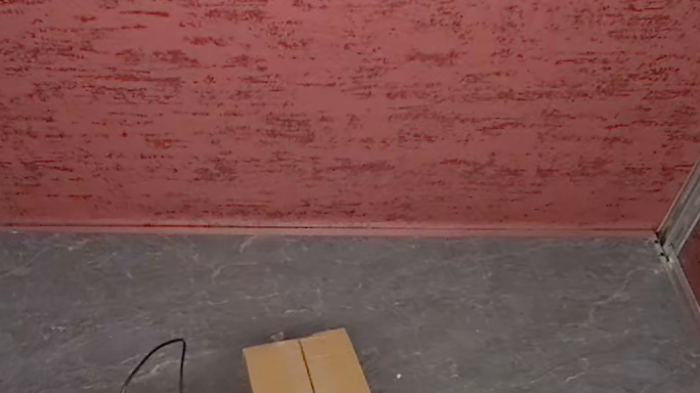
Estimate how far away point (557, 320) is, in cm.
112.9
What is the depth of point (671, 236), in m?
1.251
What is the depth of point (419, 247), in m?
1.224
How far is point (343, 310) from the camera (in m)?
1.134
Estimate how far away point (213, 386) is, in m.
1.074
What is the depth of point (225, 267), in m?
1.191
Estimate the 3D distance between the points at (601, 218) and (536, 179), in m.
0.159
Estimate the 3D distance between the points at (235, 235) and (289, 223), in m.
0.094
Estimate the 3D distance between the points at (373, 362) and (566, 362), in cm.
28.3
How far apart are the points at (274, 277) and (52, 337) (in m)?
0.350
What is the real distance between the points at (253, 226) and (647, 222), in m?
0.672
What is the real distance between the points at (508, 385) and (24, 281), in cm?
75.3
